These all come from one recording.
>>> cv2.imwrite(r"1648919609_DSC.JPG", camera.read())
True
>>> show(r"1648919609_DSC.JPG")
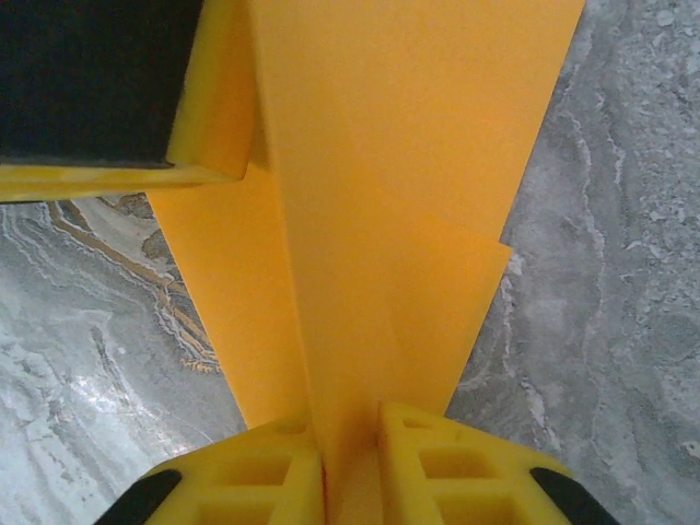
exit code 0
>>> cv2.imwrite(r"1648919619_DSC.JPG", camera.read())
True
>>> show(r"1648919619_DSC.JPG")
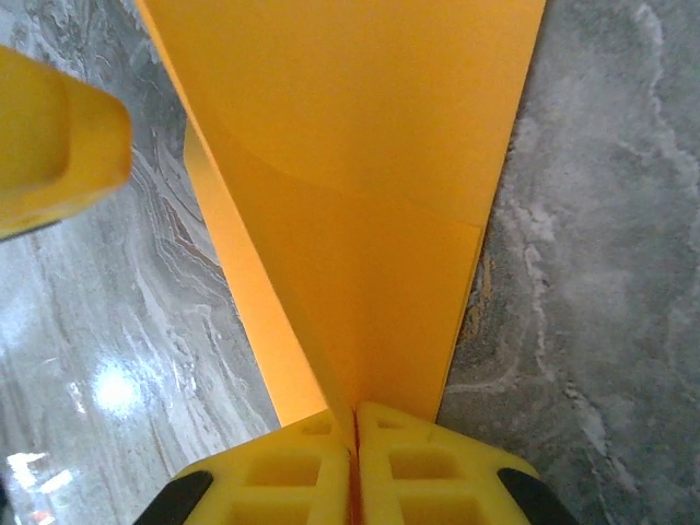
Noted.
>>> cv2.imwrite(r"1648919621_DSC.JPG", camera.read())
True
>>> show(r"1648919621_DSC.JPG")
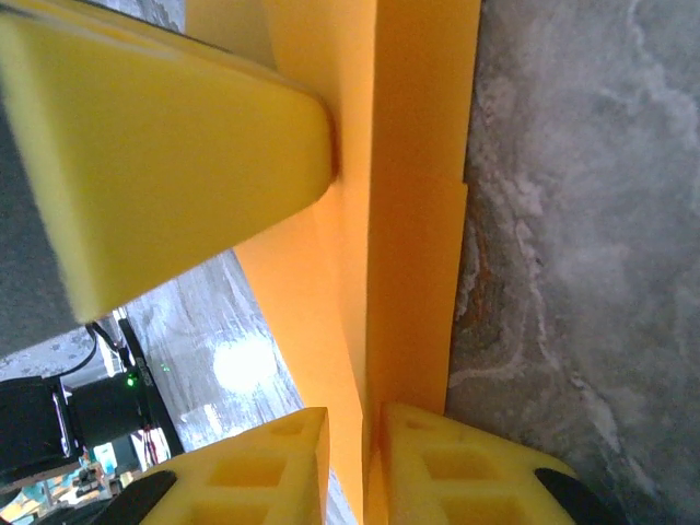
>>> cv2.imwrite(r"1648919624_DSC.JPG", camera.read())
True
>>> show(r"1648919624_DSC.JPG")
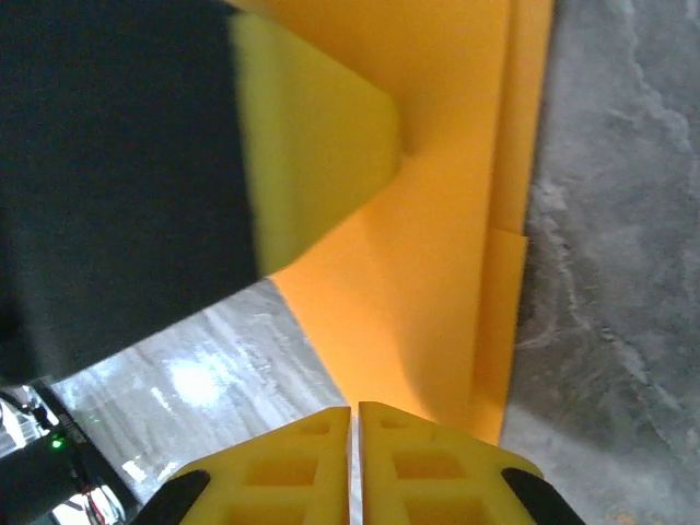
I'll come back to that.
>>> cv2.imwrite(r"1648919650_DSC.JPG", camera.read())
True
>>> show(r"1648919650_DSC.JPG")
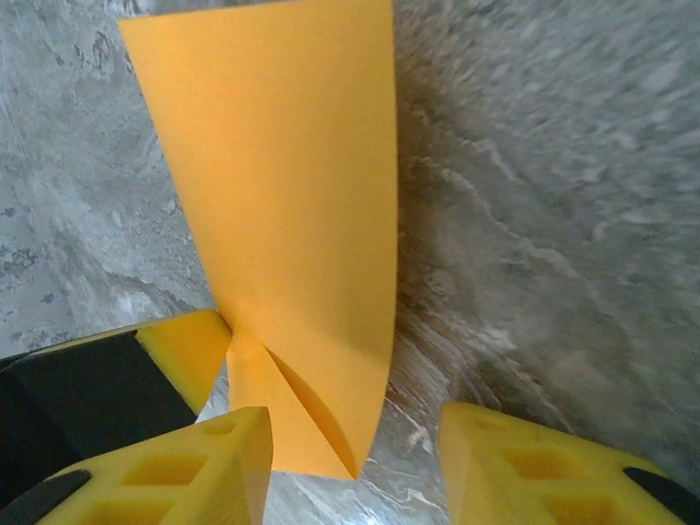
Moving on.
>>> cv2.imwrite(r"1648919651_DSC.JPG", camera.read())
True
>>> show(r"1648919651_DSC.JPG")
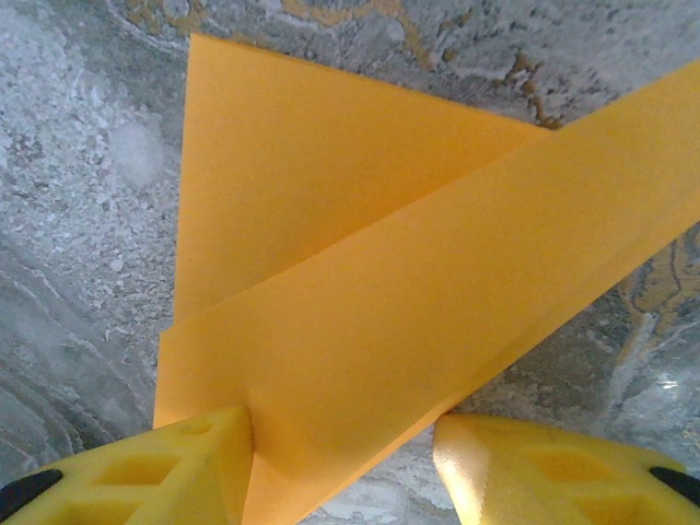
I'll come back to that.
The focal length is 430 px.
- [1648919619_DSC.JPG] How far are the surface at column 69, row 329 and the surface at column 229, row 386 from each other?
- about 12.2cm
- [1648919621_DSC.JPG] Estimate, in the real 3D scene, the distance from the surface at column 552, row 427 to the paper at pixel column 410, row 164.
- about 4.7cm
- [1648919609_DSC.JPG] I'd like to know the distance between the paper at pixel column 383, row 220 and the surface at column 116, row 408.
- about 7.7cm
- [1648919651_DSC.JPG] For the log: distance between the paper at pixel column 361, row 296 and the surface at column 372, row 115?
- about 3.1cm
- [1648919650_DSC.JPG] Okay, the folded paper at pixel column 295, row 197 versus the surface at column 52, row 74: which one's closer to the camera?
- the folded paper at pixel column 295, row 197
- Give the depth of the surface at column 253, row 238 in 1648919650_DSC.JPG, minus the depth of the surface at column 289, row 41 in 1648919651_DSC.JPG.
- 5.5cm
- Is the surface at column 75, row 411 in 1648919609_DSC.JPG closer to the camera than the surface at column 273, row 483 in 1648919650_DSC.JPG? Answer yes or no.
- yes
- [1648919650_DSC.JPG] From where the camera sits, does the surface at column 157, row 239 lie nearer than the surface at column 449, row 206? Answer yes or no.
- no
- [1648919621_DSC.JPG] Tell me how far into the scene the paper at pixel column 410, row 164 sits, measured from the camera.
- about 6.7cm
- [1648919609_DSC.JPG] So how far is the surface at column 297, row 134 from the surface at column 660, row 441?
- about 10.8cm
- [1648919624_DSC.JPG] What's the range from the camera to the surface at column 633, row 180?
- about 6.9cm
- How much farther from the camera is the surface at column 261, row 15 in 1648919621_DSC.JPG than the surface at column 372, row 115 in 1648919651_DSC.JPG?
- 2.4cm
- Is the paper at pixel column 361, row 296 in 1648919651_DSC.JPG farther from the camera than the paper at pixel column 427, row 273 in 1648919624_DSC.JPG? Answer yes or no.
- no
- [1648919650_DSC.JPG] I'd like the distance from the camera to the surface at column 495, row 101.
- about 6.6cm
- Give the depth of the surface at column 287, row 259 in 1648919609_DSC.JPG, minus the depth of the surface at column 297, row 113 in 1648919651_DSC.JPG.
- 2.7cm
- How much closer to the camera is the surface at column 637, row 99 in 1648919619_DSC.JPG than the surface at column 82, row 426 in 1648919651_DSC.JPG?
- 6.0cm
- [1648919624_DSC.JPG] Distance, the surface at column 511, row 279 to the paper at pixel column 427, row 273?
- about 1.9cm
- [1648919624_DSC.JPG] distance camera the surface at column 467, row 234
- about 8.9cm
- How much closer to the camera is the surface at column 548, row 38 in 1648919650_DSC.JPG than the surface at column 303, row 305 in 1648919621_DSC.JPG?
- 5.8cm
